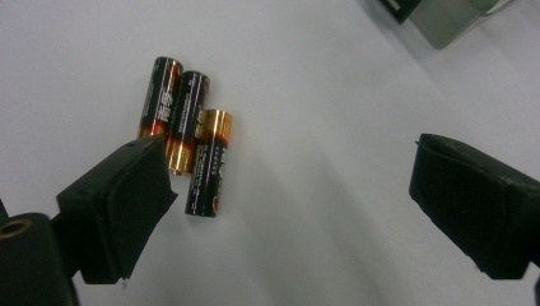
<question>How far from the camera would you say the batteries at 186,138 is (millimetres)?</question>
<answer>128 mm</answer>
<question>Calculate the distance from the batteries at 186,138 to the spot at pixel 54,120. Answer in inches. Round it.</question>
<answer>3 in</answer>
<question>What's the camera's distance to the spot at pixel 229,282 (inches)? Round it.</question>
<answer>5 in</answer>
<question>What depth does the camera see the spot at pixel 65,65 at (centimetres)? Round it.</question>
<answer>15 cm</answer>
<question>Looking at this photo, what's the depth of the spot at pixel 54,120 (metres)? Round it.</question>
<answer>0.14 m</answer>
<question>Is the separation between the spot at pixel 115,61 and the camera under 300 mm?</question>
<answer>Yes</answer>
